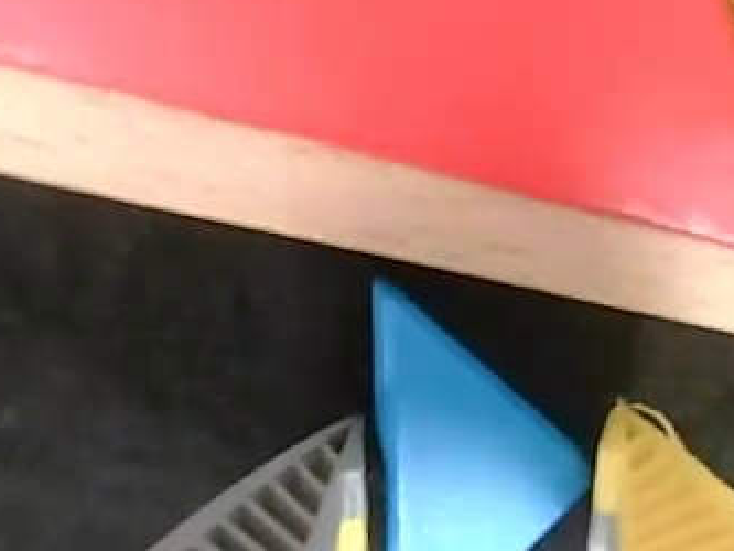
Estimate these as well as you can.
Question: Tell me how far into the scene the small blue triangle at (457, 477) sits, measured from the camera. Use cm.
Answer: 11 centimetres.

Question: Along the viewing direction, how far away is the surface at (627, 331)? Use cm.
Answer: 12 centimetres.

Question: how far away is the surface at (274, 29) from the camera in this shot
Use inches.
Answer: 4 inches.

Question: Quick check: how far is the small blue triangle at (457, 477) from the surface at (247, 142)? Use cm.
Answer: 4 centimetres.

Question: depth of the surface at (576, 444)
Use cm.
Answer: 12 centimetres.

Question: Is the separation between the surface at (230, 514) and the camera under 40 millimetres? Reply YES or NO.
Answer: NO.

